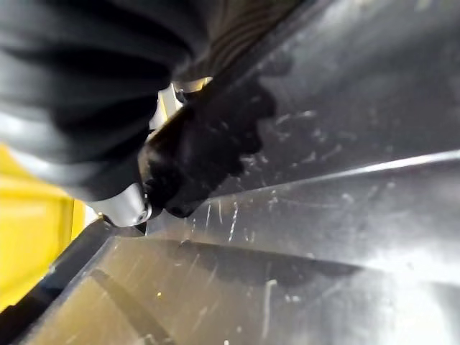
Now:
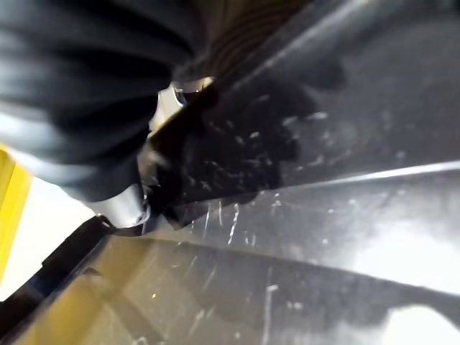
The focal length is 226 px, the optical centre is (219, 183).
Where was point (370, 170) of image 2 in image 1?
moved
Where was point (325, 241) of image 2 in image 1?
moved
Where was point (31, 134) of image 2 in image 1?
on the gripper
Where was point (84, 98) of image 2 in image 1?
on the gripper
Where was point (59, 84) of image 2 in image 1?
on the gripper
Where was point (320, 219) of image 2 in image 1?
moved
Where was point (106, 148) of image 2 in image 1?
on the gripper
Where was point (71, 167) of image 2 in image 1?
on the gripper
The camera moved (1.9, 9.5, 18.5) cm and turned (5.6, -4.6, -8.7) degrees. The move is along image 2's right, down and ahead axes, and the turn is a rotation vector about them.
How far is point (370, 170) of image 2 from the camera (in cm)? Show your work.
In image 1: it moved, so can't triangulate
Depth ≈ 6.2 cm
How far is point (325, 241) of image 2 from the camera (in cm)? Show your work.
In image 1: it moved, so can't triangulate
Depth ≈ 6.0 cm
